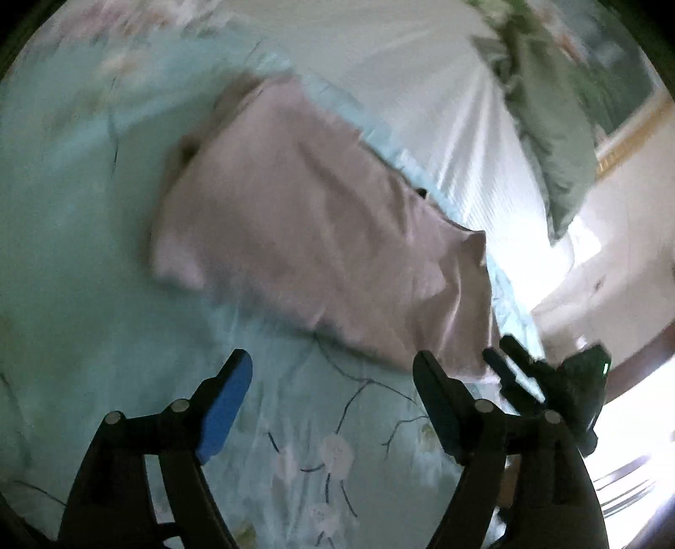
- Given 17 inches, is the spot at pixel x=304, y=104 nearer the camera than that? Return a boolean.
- True
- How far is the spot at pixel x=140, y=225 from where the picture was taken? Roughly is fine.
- About 5 inches
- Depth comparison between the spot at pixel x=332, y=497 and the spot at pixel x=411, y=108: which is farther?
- The spot at pixel x=411, y=108
